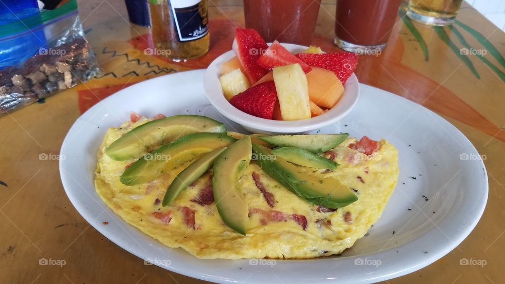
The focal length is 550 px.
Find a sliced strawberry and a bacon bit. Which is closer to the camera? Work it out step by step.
Sliced strawberry: pixel (332, 62), depth ≈ 44.2 cm
Bacon bit: pixel (278, 216), depth ≈ 36.0 cm
Depths: 36.0 < 44.2
Closer: bacon bit
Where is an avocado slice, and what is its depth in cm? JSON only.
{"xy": [160, 134], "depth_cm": 40.4}
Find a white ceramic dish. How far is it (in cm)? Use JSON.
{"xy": [272, 124], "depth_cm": 41.0}
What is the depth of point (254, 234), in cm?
34.7
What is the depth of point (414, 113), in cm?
45.9
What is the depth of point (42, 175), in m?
0.416
